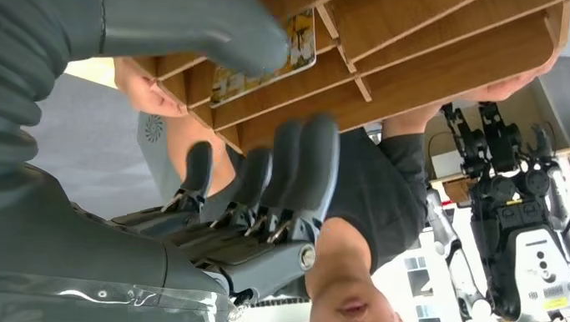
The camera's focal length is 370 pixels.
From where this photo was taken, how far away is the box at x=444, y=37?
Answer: ~18.8 centimetres
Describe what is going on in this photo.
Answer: The view appears upside down, with a dark grey robot hand reaching close to a shallow brown wooden tray split into compartments. A person in a dark top holds the tray with both hands, and a colourful patterned flat item sits in it. More robotic equipment in black and white can be seen off to the right.
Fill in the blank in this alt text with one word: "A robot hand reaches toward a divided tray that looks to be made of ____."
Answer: Wood
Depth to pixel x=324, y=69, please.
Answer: ~22.0 centimetres
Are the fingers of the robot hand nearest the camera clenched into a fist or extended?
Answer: Extended
